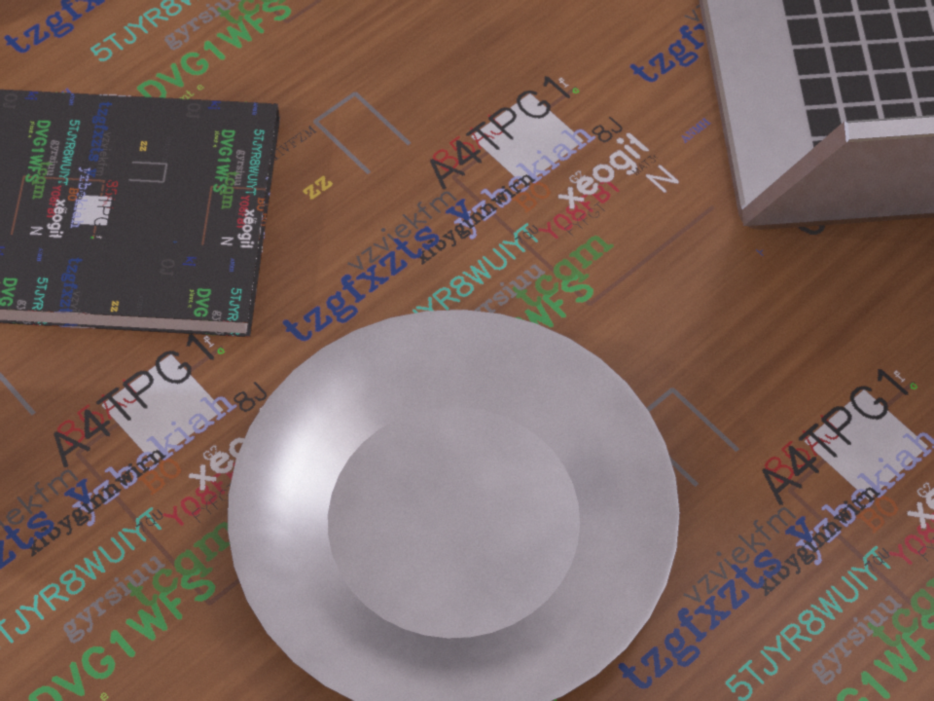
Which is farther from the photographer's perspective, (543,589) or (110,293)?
(110,293)

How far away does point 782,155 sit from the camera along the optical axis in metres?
0.93

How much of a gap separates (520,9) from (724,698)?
38.2cm

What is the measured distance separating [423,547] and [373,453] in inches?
2.04

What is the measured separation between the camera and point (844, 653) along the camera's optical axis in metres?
0.82

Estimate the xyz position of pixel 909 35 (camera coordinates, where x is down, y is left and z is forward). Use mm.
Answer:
(-160, -224, 967)

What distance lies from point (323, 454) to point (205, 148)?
0.575ft

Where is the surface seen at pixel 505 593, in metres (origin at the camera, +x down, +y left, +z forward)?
(0.105, -0.017, 0.827)

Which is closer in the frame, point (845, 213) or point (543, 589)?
point (543, 589)

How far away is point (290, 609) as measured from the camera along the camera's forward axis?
811 mm

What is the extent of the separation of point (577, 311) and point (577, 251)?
33 mm

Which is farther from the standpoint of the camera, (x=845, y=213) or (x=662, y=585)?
(x=845, y=213)

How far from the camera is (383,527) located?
84.2 cm

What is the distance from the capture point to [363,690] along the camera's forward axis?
79.0 cm

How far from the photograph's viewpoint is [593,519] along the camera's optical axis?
841 millimetres

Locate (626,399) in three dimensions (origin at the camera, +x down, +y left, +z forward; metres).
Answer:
(0.022, -0.072, 0.857)

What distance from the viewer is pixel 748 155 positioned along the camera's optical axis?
0.93 metres

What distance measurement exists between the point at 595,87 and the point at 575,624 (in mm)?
295

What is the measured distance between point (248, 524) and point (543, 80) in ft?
0.94

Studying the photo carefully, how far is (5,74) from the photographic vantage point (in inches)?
38.20

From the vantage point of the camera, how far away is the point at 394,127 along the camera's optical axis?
954 millimetres
